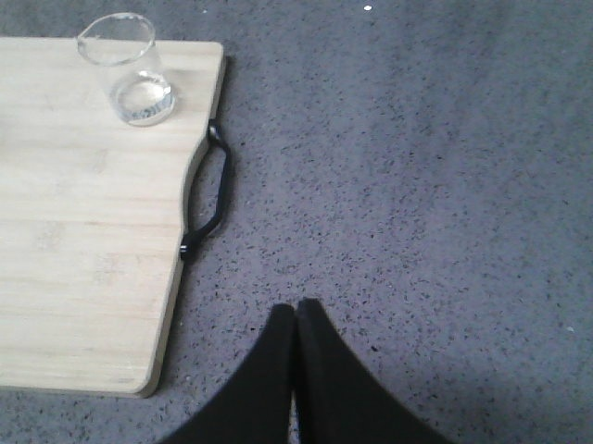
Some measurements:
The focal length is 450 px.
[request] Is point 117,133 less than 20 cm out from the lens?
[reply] No.
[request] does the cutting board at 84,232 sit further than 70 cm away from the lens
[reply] No.
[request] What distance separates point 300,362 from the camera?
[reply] ~9.5 cm.
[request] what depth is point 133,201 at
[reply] ~30.1 cm.
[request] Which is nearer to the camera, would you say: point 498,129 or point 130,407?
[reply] Point 130,407.
